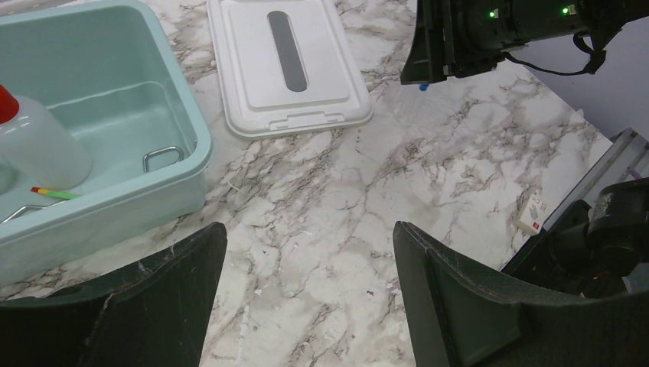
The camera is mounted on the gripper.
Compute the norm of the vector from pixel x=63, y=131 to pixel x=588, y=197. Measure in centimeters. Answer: about 71.2 cm
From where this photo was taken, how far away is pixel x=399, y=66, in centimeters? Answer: about 56.2 cm
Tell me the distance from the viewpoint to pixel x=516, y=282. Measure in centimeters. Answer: about 8.1 cm
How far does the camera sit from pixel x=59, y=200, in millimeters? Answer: about 376 mm
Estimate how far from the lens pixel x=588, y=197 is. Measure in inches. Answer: about 20.2 in
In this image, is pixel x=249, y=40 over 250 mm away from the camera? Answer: yes
